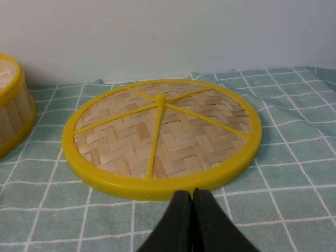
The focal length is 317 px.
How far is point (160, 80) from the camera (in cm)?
49.1
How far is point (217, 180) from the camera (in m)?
0.312
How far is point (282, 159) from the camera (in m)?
0.353
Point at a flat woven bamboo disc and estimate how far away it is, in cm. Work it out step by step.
Location: (160, 139)
Opposite edges: (62, 146), (261, 133)
Apparent size = sqrt((261 - 62)**2 + (146 - 133)**2) = 199 px
Physical size ~ 22.7 cm
Depth = focal length * physical size / apparent size = 317 * 22.7 / 199 = 36.2 cm
